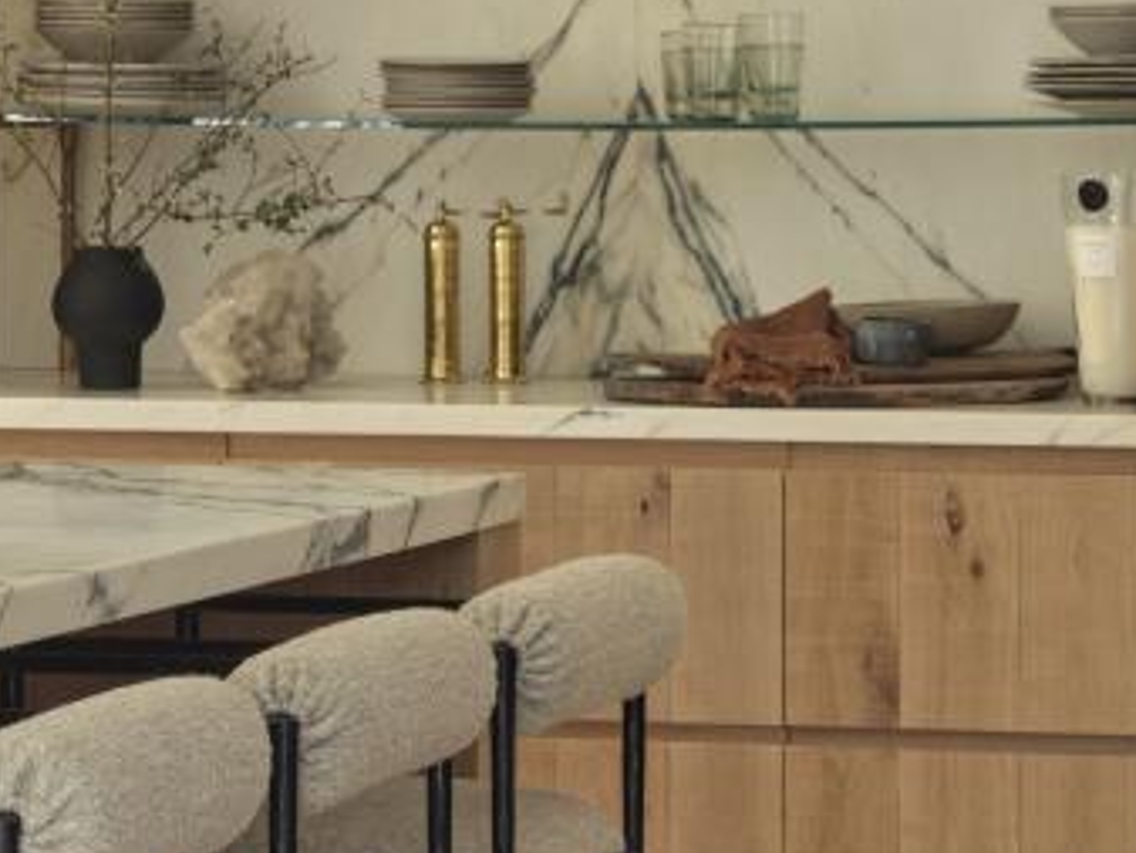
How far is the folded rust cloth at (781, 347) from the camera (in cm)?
559.0
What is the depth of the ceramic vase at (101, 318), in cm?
588.3
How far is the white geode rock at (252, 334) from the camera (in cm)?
575.8
